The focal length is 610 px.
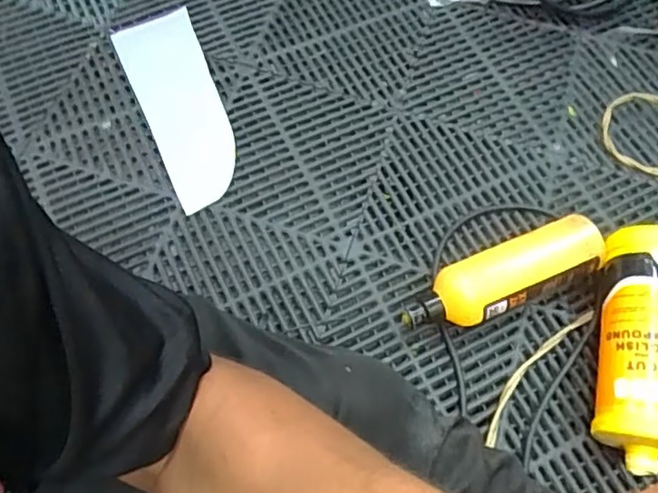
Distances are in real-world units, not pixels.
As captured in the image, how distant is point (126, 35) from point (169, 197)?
253mm

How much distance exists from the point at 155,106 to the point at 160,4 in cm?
13.5

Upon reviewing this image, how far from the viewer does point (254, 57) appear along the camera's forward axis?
2.569 ft

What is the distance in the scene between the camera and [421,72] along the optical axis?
79.0 cm

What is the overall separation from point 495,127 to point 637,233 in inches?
8.93

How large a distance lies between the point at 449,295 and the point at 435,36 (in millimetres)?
387

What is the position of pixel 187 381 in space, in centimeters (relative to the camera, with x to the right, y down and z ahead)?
(-6.6, 6.3, 28.6)

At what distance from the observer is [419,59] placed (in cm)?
80.1

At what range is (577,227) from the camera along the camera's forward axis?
633 mm

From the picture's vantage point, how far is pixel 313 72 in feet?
2.583

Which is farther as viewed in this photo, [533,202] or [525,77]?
[525,77]

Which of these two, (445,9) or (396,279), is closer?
(396,279)

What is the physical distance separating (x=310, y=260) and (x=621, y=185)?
37.5cm

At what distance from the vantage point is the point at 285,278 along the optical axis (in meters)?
0.659

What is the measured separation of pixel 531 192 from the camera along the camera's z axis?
2.346 feet

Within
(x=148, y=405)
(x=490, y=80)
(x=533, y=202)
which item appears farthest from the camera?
(x=490, y=80)

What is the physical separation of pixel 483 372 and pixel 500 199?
0.676 feet

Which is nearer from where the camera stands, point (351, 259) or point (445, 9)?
point (351, 259)

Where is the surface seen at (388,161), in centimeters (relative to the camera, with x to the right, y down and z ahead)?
(7.1, -10.1, 72.8)

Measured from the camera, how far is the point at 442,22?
82.4 cm

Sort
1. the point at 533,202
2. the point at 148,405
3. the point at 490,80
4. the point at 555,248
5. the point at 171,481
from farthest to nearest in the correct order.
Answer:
1. the point at 490,80
2. the point at 533,202
3. the point at 555,248
4. the point at 171,481
5. the point at 148,405

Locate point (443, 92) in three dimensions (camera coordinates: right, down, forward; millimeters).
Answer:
(145, -194, 773)

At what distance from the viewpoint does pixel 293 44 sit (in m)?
0.800
